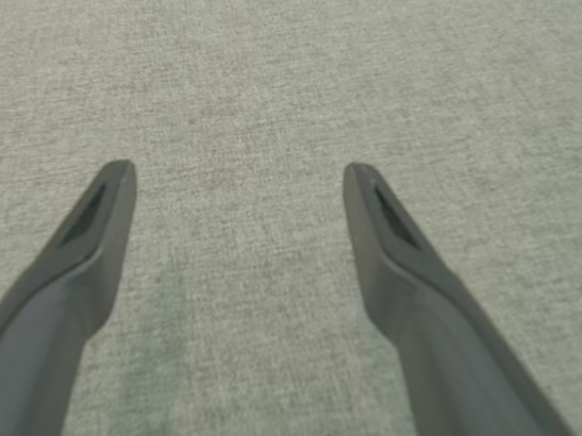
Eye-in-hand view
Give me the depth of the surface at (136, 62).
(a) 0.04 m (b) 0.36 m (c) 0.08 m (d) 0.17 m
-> (d) 0.17 m
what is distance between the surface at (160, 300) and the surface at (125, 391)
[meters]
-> 0.02 m
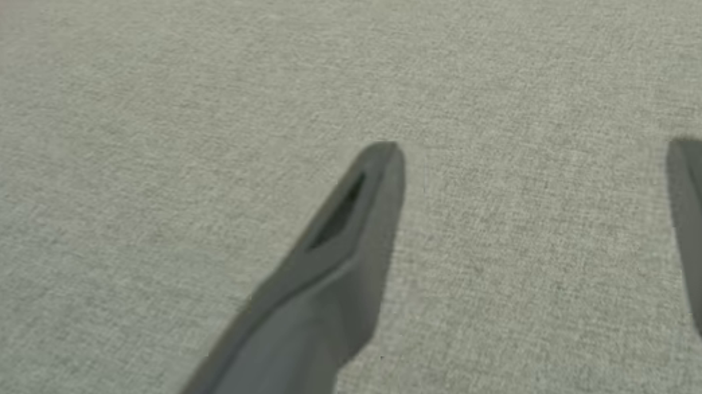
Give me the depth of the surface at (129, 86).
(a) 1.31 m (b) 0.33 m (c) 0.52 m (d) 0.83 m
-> (b) 0.33 m
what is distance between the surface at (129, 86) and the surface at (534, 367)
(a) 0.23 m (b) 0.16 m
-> (a) 0.23 m
